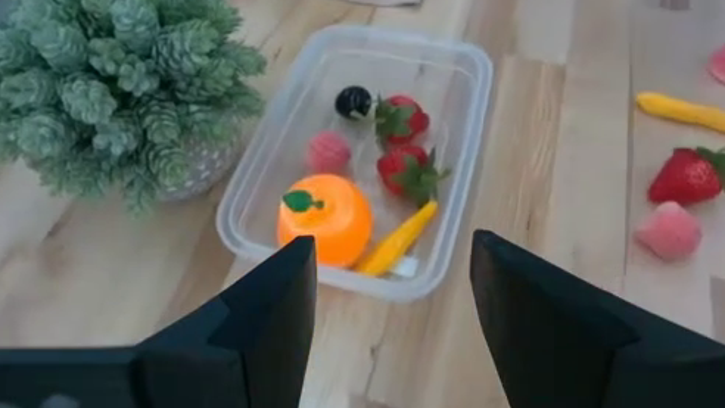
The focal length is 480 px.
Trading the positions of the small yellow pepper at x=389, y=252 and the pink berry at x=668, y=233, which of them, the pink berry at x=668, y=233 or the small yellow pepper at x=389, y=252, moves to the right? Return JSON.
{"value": "the small yellow pepper"}

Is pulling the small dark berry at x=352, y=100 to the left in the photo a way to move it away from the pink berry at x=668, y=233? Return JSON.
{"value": "yes"}

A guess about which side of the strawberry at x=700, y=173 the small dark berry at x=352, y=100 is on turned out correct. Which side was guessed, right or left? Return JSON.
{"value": "left"}

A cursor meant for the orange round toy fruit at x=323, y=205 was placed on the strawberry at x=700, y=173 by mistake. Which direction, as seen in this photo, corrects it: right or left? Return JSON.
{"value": "left"}

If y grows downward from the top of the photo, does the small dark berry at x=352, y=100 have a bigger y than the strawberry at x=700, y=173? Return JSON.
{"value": "no"}

